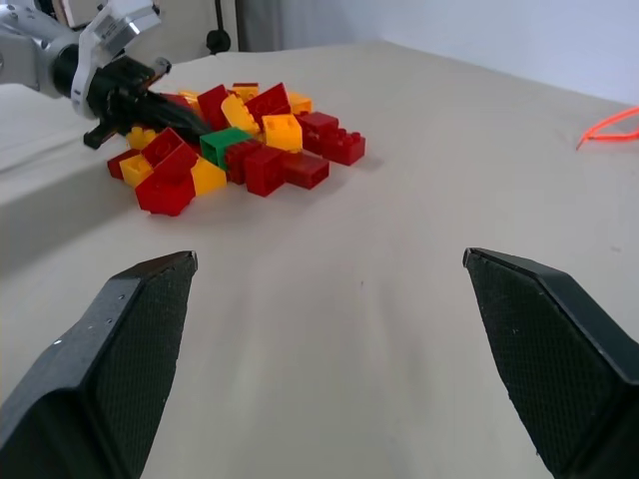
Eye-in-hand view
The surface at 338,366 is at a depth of nineteen centimetres.
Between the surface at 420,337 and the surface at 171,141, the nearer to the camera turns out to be the surface at 420,337.
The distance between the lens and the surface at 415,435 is sixteen centimetres.
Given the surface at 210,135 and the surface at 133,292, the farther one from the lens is the surface at 210,135.
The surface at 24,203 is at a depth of thirty-one centimetres.
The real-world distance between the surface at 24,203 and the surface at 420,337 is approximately thirty-one centimetres.
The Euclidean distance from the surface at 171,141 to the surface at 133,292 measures twenty-seven centimetres.
